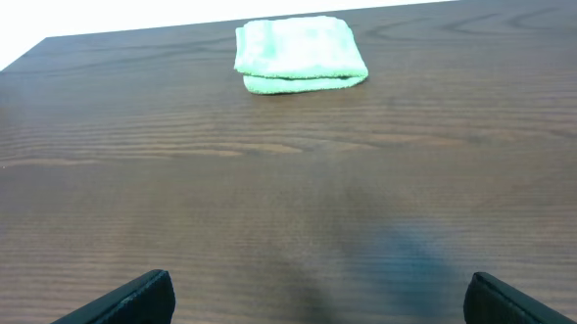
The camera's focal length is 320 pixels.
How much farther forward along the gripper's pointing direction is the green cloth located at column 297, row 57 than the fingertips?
approximately 32.8 cm
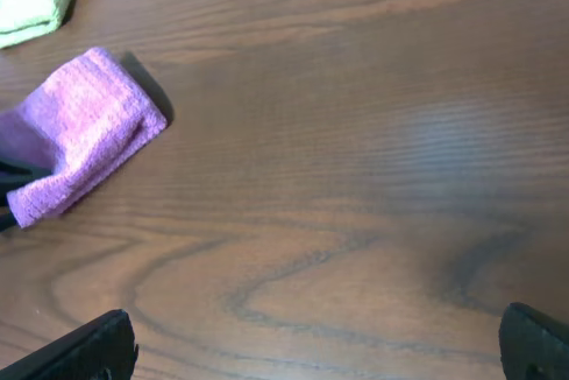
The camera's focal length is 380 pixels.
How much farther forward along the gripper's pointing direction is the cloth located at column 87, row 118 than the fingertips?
approximately 26.3 cm
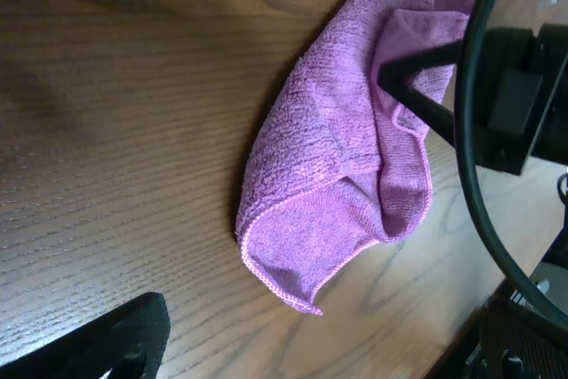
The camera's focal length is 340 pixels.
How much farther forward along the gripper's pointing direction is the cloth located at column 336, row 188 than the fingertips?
approximately 13.6 cm
